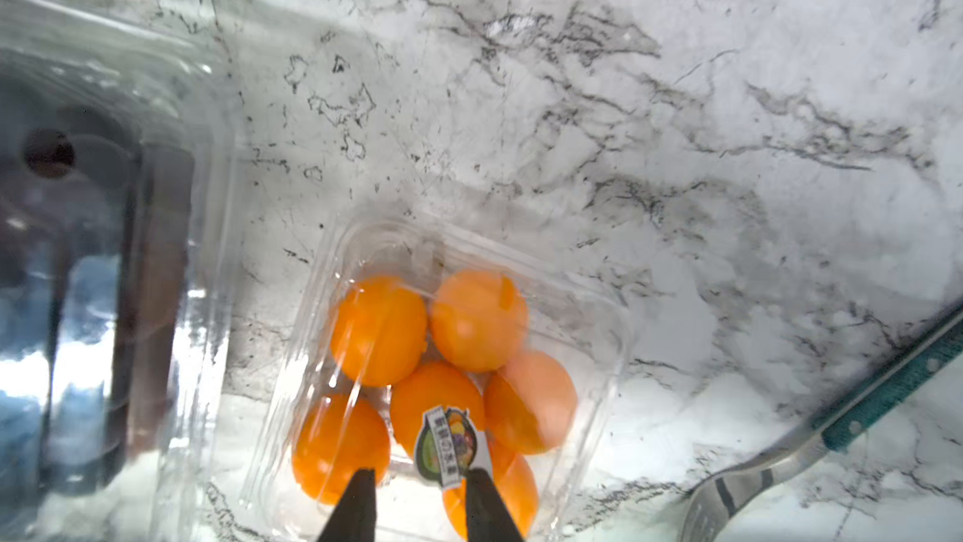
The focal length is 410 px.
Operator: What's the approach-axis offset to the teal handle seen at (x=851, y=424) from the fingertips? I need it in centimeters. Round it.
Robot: Approx. 8 centimeters
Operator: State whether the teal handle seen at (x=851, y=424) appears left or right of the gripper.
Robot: Right
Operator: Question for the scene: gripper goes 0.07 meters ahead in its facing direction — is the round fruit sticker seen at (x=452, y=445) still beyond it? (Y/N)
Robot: N
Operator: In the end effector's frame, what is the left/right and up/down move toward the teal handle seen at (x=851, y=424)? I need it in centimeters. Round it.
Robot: Right: 19 centimeters / down: 6 centimeters
